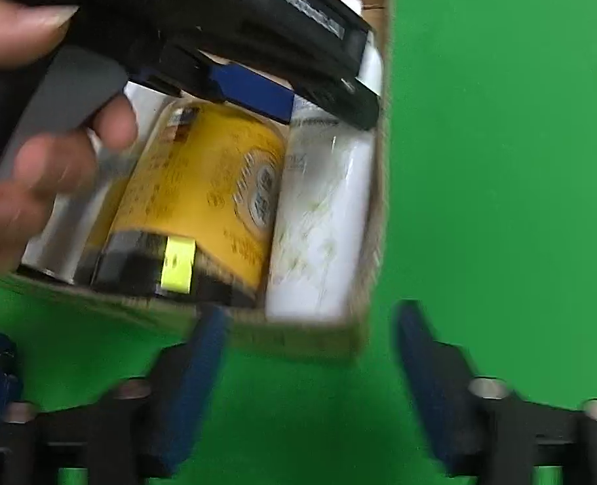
| the spot at (x=550, y=147) or the spot at (x=291, y=402) in front | The spot at (x=291, y=402). |
| the spot at (x=254, y=401) or the spot at (x=4, y=333) in front | The spot at (x=254, y=401). |
| the spot at (x=466, y=463) or the spot at (x=242, y=164) in front | The spot at (x=466, y=463). |
